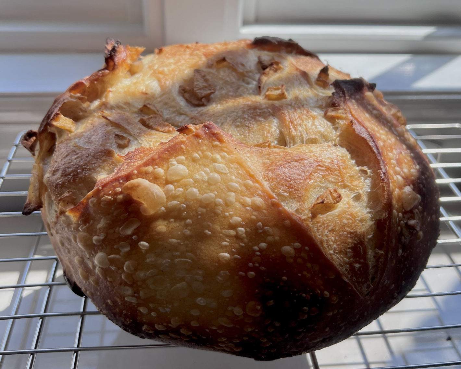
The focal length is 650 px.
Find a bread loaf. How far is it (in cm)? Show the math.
Pixel: (232, 195)
Opposite edges: (36, 160), (436, 234)
Size in pixels = √((436 − 36)² + (234 − 160)²) = 407 px
Physical size ≈ 21.0 cm
Distance from the camera = focal length × physical size / size in pixels = 650 × 21.0 / 407 = 33.5 cm
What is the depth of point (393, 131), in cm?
37.3
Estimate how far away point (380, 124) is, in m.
0.371
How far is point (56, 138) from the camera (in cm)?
37.5
